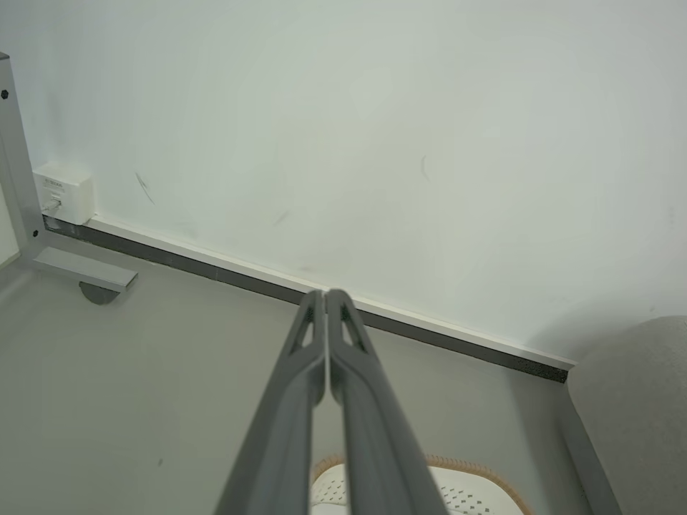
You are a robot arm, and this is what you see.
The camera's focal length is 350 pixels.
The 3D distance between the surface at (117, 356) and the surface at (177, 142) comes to 37.0 centimetres.
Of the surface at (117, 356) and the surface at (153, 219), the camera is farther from the surface at (153, 219).
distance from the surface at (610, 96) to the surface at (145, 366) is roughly 80.3 centimetres
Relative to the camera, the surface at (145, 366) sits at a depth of 53.5 centimetres.
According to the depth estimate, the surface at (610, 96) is 50.8 centimetres from the camera.
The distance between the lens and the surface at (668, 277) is 66.3 centimetres.
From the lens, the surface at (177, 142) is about 57.8 centimetres away.
